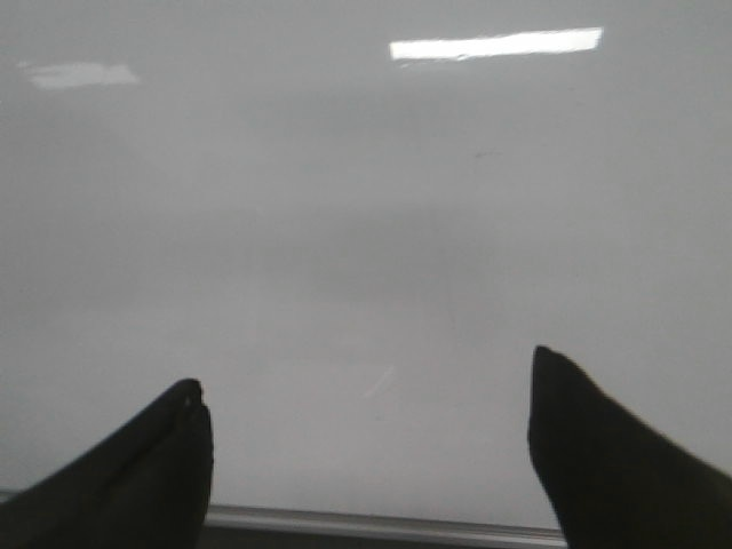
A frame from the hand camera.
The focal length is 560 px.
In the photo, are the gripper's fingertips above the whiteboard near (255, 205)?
No

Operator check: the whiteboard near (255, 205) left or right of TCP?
Left

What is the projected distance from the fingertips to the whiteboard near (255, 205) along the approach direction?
21.6 centimetres

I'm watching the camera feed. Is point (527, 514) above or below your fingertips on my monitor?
Below

